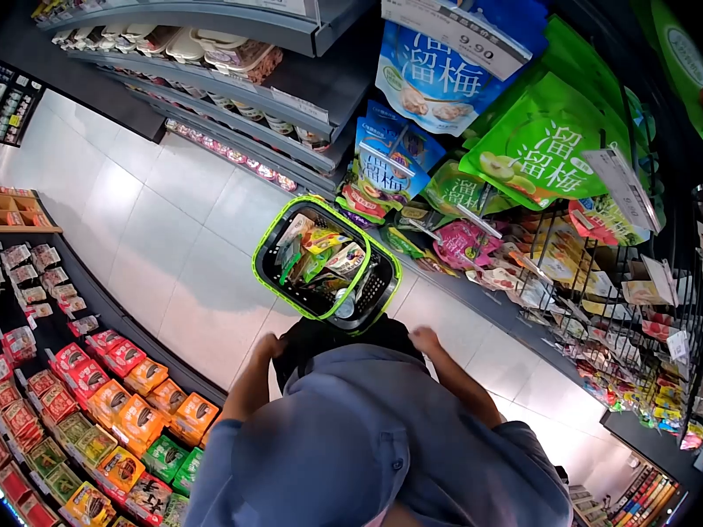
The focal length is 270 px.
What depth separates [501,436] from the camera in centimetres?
25.3

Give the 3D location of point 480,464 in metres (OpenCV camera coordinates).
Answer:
(0.132, 0.202, 0.193)

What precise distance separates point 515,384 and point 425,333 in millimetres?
1361

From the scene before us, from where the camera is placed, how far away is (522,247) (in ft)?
2.32

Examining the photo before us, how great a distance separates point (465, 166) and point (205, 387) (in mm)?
1593

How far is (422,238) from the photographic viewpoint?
1.24 metres

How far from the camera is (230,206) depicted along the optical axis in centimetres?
134.6

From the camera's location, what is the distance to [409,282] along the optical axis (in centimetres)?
142.3

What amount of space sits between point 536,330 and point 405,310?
2.547ft

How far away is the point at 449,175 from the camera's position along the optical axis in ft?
1.67

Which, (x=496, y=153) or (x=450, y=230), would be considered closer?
(x=496, y=153)

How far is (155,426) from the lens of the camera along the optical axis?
33.95 inches

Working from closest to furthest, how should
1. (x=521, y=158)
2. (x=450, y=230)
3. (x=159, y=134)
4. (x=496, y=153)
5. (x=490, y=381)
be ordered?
1. (x=521, y=158)
2. (x=496, y=153)
3. (x=450, y=230)
4. (x=159, y=134)
5. (x=490, y=381)

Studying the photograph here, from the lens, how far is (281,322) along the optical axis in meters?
1.38

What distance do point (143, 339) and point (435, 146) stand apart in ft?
5.90

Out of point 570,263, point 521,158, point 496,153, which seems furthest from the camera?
point 570,263

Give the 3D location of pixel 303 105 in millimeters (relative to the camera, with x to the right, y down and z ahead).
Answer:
(-72, -239, 355)

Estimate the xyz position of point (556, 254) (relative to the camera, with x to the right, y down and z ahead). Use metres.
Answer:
(0.493, -0.021, 0.514)

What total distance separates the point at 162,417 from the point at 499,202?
5.284ft

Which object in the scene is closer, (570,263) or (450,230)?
(570,263)

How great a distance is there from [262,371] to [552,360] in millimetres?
1698

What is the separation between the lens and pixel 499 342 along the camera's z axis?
140.6cm

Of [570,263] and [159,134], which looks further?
[159,134]
